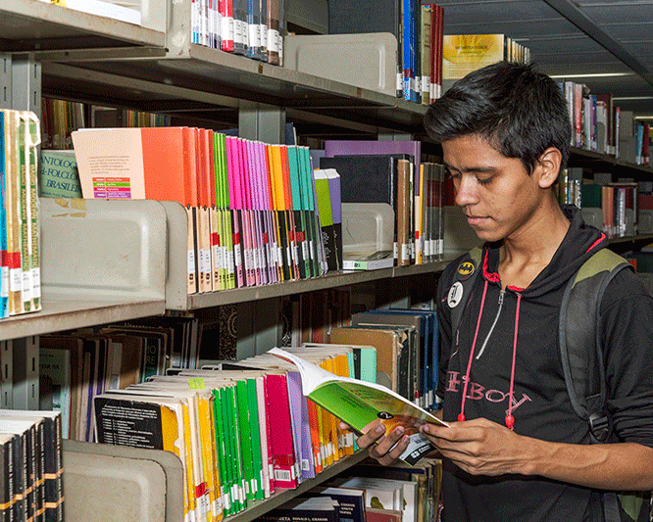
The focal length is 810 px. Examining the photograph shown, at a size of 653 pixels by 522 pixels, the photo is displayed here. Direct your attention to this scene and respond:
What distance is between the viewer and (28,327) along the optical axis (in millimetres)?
1111

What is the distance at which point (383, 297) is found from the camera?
3064 millimetres

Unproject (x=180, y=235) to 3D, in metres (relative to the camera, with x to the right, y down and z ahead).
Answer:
(-0.26, -0.04, 1.42)

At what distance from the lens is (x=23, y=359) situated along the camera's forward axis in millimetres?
1486

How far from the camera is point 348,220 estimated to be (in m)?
2.36

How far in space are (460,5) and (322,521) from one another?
124 inches

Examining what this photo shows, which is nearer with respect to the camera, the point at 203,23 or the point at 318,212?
the point at 203,23

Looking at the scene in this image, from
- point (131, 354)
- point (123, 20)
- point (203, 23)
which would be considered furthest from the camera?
point (131, 354)

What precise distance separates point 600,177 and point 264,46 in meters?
5.21

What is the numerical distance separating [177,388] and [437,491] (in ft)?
4.97

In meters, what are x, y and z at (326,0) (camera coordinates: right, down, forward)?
(0.00, -0.90, 2.82)

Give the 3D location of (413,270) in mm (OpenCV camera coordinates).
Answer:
(266, 30, 2492)

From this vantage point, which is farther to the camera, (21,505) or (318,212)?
(318,212)

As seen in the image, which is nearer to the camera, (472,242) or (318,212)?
(318,212)

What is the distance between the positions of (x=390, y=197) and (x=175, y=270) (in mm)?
1076

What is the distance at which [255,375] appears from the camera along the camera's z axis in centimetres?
179

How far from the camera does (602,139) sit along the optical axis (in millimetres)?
4984

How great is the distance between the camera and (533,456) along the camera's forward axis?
4.79ft

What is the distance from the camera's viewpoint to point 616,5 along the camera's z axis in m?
4.42

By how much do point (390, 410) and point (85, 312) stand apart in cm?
62

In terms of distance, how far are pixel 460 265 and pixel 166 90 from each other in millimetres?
976

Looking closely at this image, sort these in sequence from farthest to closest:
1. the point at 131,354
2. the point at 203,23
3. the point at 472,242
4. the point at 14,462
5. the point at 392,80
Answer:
the point at 472,242 > the point at 392,80 > the point at 131,354 > the point at 203,23 > the point at 14,462

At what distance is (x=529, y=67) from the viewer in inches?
66.8
